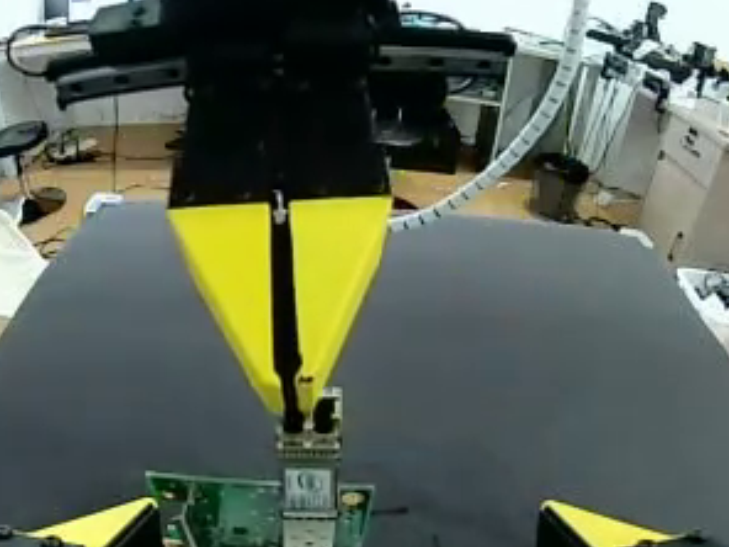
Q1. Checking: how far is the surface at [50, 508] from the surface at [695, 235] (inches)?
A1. My estimate is 78.3 inches.

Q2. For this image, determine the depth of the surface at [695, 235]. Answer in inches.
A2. Roughly 63.9 inches.

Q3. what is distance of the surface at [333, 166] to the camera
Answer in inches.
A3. Approximately 4.7 inches.

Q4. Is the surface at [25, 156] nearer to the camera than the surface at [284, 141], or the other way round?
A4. The surface at [284, 141] is closer.

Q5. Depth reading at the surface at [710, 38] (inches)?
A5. Its depth is about 92.6 inches.

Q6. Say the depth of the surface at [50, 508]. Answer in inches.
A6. Somewhere near 9.9 inches.

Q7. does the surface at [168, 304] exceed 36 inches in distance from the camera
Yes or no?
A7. no

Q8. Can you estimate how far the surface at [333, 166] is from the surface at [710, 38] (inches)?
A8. Roughly 132.1 inches.

